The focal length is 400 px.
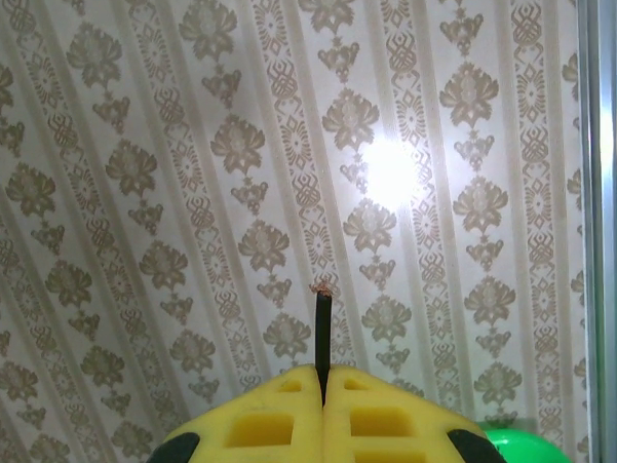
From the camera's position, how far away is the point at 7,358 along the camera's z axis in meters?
0.599

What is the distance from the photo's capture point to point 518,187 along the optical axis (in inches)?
19.33

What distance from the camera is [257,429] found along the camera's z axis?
72 millimetres

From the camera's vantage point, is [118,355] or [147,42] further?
[118,355]

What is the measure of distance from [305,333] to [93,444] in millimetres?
396

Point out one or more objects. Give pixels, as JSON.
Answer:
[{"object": "black cable", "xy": [323, 333]}]

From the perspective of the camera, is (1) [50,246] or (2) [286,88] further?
(1) [50,246]

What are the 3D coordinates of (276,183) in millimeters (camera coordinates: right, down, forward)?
(-40, -61, 507)

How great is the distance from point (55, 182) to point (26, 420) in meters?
0.393

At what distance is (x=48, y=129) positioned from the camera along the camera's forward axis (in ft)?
1.650

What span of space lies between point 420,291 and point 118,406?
19.13 inches

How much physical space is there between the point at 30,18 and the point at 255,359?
1.667 ft

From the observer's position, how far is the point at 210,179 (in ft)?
1.672

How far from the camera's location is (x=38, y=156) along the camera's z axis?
0.513m

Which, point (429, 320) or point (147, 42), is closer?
point (147, 42)

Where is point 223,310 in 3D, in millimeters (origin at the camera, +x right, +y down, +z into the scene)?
(-118, 110, 559)

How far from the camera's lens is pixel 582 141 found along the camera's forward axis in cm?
46.8

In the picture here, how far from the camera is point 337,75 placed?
468 mm
